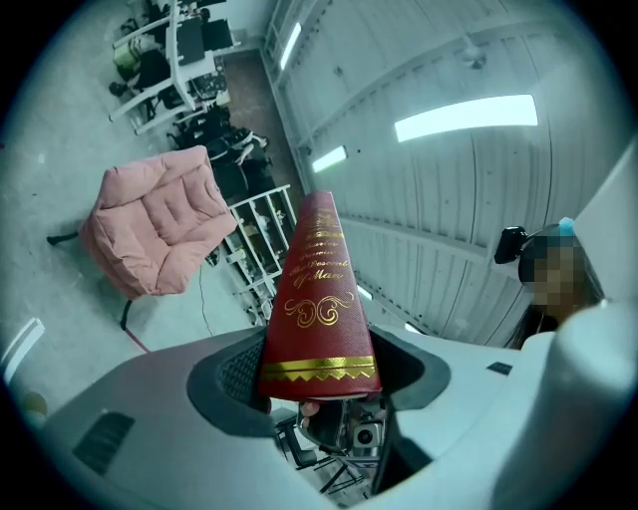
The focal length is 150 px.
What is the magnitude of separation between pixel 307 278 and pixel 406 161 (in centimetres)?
210.9

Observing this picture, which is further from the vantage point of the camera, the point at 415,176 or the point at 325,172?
the point at 325,172

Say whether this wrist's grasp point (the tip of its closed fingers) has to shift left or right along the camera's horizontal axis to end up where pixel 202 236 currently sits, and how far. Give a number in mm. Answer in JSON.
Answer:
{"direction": "left", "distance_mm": 743}

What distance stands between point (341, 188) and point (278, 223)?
165.5 cm

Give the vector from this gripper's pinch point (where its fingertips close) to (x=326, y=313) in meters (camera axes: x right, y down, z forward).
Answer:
(-0.005, -0.022, -0.036)

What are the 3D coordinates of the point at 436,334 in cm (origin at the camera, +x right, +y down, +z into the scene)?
(212.4, 153.3, 217.5)

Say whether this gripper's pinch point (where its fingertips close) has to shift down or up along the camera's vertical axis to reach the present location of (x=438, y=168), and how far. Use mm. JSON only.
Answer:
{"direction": "up", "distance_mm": 925}

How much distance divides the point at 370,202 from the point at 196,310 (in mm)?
2895

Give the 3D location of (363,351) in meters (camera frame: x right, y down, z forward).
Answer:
(0.020, 0.048, 0.063)

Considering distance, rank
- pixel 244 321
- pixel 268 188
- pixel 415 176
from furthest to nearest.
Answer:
pixel 268 188, pixel 244 321, pixel 415 176

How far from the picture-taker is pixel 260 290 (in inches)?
144.10

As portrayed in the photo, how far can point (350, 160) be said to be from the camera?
2.45 meters

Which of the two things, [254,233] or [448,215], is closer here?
[448,215]

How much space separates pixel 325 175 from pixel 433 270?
9.893 feet

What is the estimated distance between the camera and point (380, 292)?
134.97 inches

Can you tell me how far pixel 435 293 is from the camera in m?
1.97

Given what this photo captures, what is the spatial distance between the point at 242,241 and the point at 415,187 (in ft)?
11.51

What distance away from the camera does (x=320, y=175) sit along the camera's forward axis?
359.5 centimetres

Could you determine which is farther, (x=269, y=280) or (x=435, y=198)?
(x=269, y=280)

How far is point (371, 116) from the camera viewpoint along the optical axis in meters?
1.58

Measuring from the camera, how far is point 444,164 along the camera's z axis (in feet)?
3.78

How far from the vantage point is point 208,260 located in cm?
200.6

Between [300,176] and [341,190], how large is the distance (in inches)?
55.03

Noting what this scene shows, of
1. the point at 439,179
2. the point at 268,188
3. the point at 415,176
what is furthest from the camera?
the point at 268,188

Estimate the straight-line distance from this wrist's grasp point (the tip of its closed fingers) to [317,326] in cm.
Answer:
4.5

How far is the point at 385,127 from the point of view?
4.943 ft

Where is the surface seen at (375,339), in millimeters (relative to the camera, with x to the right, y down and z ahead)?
(30, 49, 74)
